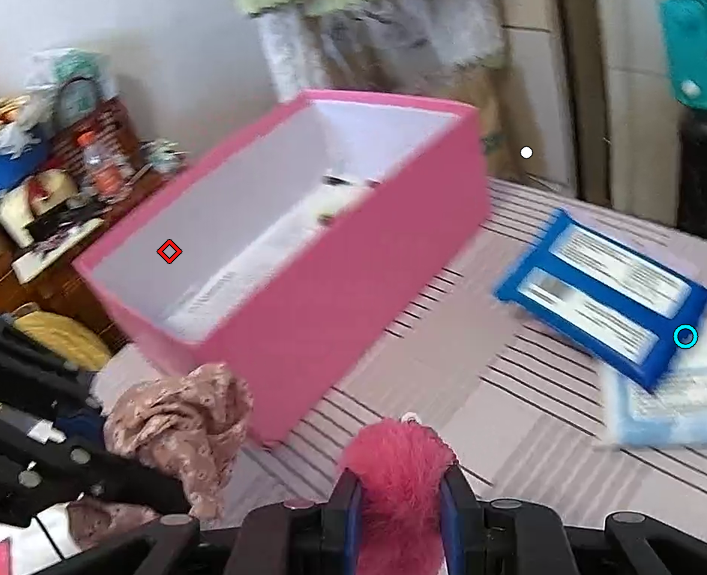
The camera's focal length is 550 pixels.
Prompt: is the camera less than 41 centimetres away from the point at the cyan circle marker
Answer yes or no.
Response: yes

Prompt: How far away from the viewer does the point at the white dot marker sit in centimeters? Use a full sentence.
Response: From the viewpoint of this photo, the point at the white dot marker is 146.3 centimetres away.

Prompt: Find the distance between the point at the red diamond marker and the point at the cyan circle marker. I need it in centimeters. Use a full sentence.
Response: The 3D distance between the point at the red diamond marker and the point at the cyan circle marker comes to 41.8 centimetres.

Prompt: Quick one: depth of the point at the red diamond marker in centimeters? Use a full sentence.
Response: The distance between the lens and the point at the red diamond marker is 48.8 centimetres.

